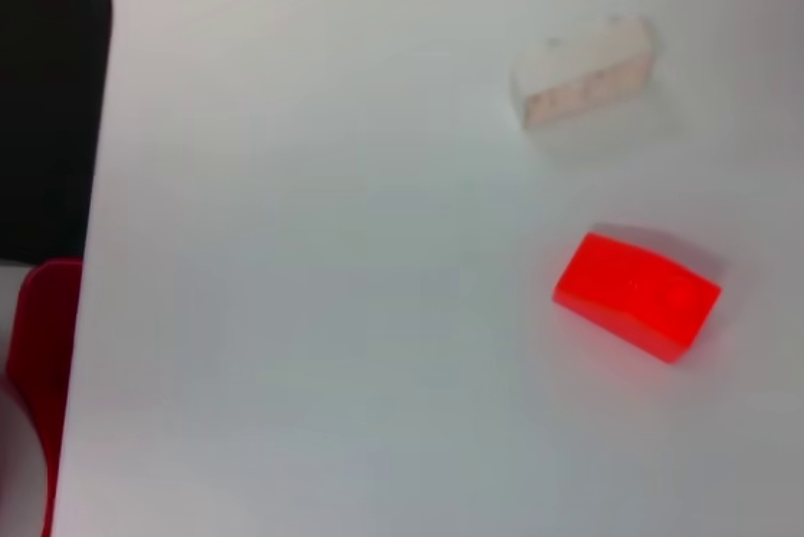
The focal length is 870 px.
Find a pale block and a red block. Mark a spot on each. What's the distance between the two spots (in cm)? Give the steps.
Pale block: pixel (600, 64), depth ≈ 20.0 cm
Red block: pixel (639, 294), depth ≈ 18.7 cm
Offset in the image plane ≈ 5.3 cm
Depth offset = 20.0 - 18.7 = 1.3 cm
Straight-line distance = √(offset in the image plane² + depth offset²) = √(5.3² + 1.3²) = 5.5 cm
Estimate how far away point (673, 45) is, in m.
0.214
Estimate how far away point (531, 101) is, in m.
0.203
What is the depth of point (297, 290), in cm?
20.6
